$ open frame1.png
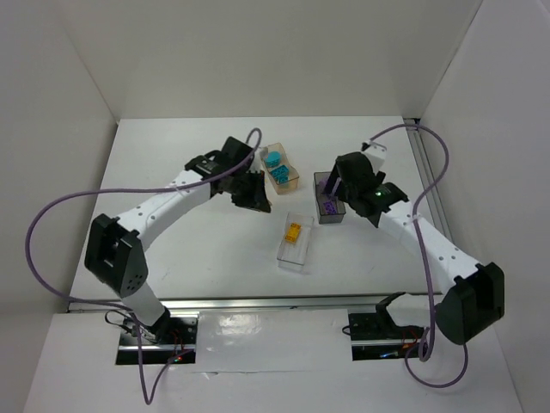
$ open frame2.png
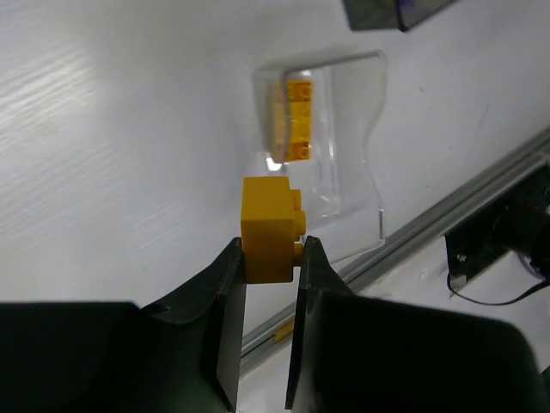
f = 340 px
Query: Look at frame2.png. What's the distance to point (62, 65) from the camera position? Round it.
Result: around 0.21 m
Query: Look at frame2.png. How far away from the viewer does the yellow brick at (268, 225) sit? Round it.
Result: around 0.12 m
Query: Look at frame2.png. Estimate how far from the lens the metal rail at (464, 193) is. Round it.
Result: around 0.42 m
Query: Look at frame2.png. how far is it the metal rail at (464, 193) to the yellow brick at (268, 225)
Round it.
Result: around 0.39 m
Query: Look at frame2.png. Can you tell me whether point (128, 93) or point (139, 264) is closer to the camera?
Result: point (128, 93)
